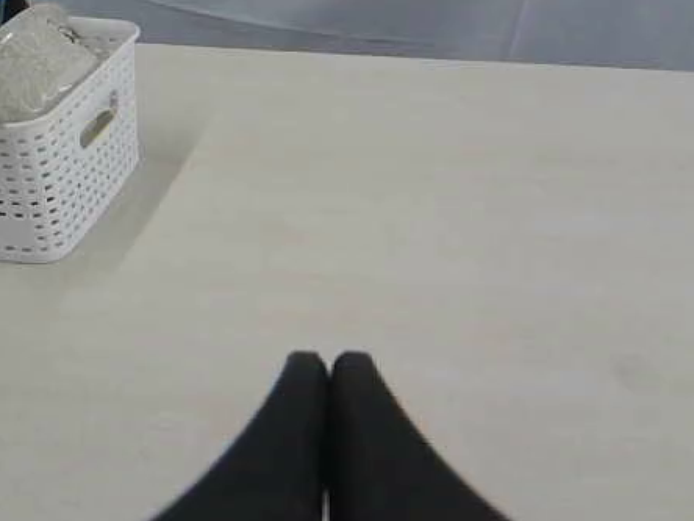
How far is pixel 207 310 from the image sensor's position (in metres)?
0.389

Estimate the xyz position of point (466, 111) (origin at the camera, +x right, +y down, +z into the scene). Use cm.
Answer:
(8.9, -11.0, 57.1)

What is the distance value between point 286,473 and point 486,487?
24.9cm

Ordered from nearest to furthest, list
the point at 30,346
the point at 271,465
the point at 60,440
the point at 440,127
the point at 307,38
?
the point at 271,465, the point at 60,440, the point at 30,346, the point at 440,127, the point at 307,38

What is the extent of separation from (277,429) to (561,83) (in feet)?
1.880

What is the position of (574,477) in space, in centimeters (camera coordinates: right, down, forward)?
(9.0, 8.6, 31.9)

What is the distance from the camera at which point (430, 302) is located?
0.400m

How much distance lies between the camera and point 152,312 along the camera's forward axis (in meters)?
0.387

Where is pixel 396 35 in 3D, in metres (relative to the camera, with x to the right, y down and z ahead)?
(0.063, -0.288, 0.975)

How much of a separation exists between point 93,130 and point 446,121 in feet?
0.830

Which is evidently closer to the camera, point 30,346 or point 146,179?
point 30,346

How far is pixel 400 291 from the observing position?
1.330 ft

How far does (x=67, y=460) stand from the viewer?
0.316 meters

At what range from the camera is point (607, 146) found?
53.3 cm

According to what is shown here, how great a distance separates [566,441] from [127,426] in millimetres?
185

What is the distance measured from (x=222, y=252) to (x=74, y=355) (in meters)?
0.101

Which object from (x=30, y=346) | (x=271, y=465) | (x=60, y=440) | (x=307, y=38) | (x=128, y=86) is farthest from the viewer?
(x=307, y=38)

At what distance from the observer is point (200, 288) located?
403 mm

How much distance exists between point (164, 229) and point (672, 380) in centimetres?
27.5

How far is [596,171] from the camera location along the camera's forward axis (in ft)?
1.663

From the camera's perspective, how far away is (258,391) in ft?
1.141

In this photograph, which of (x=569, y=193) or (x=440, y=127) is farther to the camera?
(x=440, y=127)

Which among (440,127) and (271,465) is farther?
(440,127)
